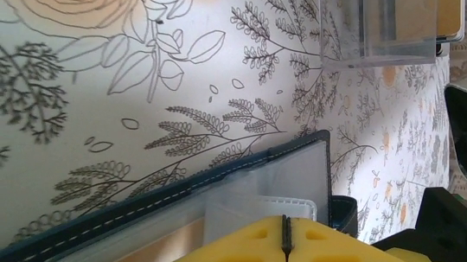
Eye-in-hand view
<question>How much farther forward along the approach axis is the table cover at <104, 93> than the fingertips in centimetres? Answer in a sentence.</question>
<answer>The table cover at <104, 93> is 1.3 cm ahead.</answer>
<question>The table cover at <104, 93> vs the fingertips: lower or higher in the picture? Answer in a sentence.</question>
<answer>The table cover at <104, 93> is higher in the picture.</answer>
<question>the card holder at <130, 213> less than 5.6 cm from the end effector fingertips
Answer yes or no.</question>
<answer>Yes.</answer>
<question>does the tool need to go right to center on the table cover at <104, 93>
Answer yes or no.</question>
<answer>No.</answer>
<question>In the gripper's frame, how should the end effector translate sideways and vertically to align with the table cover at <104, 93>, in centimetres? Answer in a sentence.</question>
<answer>You'd move 4.9 cm left and 3.7 cm up.</answer>
